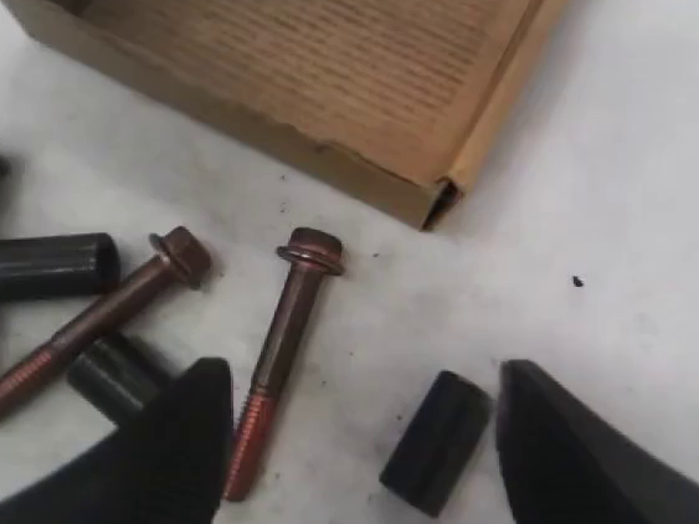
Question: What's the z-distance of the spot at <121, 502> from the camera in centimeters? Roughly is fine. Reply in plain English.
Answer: 7 cm, roughly.

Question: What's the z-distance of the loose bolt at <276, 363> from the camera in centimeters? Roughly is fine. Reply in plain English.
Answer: 17 cm, roughly.

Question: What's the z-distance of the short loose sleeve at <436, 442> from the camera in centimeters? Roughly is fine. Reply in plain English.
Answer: 16 cm, roughly.

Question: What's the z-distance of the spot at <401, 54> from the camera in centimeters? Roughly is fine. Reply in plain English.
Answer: 20 cm, roughly.

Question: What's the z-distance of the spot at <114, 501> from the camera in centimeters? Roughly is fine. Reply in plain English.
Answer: 7 cm, roughly.

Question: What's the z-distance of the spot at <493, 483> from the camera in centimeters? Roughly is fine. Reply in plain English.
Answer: 17 cm, roughly.

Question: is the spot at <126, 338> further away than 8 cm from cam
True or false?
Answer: True.

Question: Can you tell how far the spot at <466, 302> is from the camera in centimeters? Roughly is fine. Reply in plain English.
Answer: That's 18 cm.

